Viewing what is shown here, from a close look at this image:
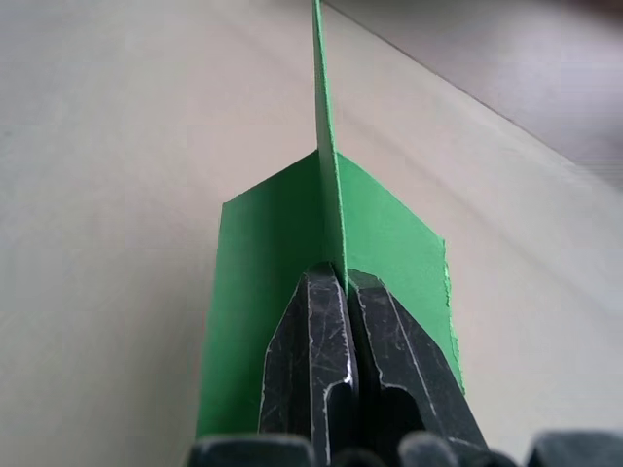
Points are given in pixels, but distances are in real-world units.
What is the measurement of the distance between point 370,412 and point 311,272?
35 mm

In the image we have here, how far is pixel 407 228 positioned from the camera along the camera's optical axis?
0.140 m

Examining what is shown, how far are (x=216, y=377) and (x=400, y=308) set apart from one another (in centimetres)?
5.3

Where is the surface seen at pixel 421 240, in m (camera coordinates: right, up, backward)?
(0.040, -0.004, -0.139)

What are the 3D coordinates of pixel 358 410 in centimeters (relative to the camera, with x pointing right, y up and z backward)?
(0.8, -2.9, -6.1)

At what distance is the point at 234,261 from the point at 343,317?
0.206ft

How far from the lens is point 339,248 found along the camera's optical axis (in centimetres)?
9.0

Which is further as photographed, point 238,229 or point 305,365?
point 238,229

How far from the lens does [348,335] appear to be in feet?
0.217

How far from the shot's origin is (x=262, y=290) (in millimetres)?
110

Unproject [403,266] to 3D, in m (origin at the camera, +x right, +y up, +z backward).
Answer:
(0.032, -0.012, -0.131)

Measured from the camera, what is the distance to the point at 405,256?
0.437ft

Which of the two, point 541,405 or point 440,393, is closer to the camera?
point 440,393

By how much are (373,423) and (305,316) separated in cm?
2.0

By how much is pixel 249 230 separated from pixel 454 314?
0.078 m

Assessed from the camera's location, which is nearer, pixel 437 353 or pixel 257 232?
pixel 437 353

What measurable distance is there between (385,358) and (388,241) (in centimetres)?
7.6

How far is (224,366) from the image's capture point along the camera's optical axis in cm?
9.9

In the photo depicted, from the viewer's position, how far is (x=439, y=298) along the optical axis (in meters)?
0.130

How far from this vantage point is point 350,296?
80 mm

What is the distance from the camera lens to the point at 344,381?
5.8 centimetres
